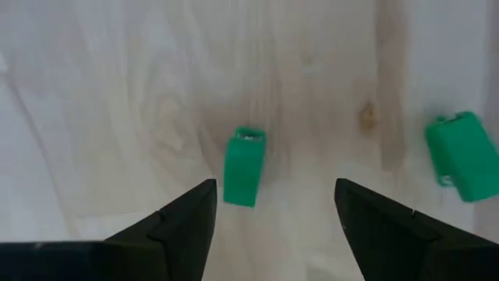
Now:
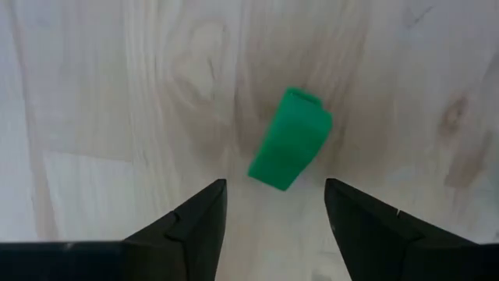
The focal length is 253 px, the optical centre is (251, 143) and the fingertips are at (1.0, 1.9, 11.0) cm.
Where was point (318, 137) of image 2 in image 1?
[260, 161]
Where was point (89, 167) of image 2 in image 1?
[109, 223]
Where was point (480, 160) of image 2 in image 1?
[402, 142]
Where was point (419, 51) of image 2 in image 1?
[322, 78]
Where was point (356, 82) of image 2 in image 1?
[284, 111]
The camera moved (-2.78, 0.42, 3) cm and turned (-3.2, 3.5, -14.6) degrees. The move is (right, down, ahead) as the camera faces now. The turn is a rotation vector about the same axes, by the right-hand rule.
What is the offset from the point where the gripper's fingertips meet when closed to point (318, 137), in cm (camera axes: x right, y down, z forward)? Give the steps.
In image 1: (260, 161)
Lens distortion: small
Without the rotation = (260, 161) rotated by (3.2, -3.5, 14.6) degrees = (242, 147)
Shift in x = 242 - 318 = -76 px
Pixels from centre = 242 - 251 = -9 px
Depth = (focal length * move right - pixels from centre * move ahead) / shift = (253 * (-2.78) - (-9) * 3) / (-76) = (-703.34 - (-27)) / (-76) = -676.34 / (-76) = 8.9 cm
Right of the camera = (x - centre x) * depth / focal length = (318 - 251) * 8.9 / 253 = 2.4 cm
Down from the camera = (y - centre y) * depth / focal length = (137 - 143) * 8.9 / 253 = -0.2 cm
Offset = (right, down, depth) - fingertips = (2.4, -0.2, 8.9) - (1.0, 1.9, 11.0) = (1.4, -2.1, -2.1) cm
Is that point where the fingertips would close? no
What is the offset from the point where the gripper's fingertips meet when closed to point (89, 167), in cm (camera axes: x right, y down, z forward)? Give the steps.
In image 1: (109, 223)
Lens distortion: small
Without the rotation = (109, 223) rotated by (3.2, -3.5, 14.6) degrees = (75, 170)
Shift in x = 75 - 89 = -14 px
Pixels from centre = 75 - 251 = -176 px
Depth = (focal length * move right - pixels from centre * move ahead) / shift = (253 * (-2.78) - (-176) * 3) / (-14) = (-703.34 - (-528)) / (-14) = -175.34 / (-14) = 12.5 cm
Right of the camera = (x - centre x) * depth / focal length = (89 - 251) * 12.5 / 253 = -8.0 cm
Down from the camera = (y - centre y) * depth / focal length = (167 - 143) * 12.5 / 253 = 1.2 cm
Offset = (right, down, depth) - fingertips = (-8.0, 1.2, 12.5) - (1.0, 1.9, 11.0) = (-9.0, -0.7, 1.5) cm
Is that point where the fingertips would close? no
